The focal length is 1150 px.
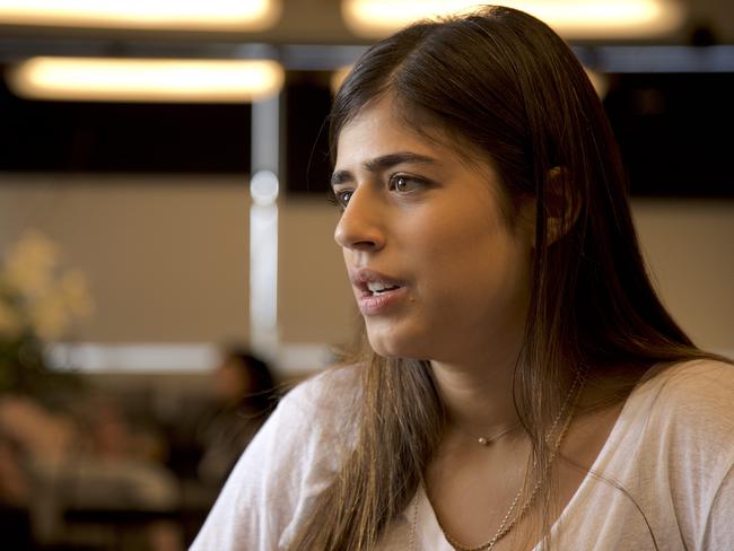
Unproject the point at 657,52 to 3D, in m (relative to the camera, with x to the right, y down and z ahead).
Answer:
(2.01, -1.54, 7.95)

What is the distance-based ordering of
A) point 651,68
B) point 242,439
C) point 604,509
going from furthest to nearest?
point 651,68 → point 242,439 → point 604,509

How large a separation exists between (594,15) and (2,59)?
4565mm

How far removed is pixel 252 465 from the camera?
1486 millimetres

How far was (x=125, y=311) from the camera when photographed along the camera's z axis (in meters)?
9.24

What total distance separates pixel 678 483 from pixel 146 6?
182 inches

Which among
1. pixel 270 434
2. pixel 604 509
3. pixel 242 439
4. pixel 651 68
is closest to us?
pixel 604 509

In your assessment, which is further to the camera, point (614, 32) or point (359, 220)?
point (614, 32)

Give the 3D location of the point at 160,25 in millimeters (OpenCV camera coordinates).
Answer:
(-1090, -1322, 6078)

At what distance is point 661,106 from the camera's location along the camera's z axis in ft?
26.9

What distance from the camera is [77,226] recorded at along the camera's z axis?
9164 millimetres

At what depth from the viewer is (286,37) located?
7711 millimetres

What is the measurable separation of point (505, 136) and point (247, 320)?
26.8 feet

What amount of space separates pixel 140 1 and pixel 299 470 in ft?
13.9

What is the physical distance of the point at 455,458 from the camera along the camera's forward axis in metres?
1.43

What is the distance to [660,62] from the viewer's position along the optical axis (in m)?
8.05

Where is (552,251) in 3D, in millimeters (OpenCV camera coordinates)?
(216, -28, 1339)

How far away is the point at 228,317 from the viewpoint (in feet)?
30.6

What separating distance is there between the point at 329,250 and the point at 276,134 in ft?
3.34

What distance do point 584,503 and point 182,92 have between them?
237 inches

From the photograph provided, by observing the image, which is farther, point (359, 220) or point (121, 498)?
point (121, 498)

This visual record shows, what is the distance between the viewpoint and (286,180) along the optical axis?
912 centimetres

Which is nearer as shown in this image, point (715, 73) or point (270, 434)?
point (270, 434)
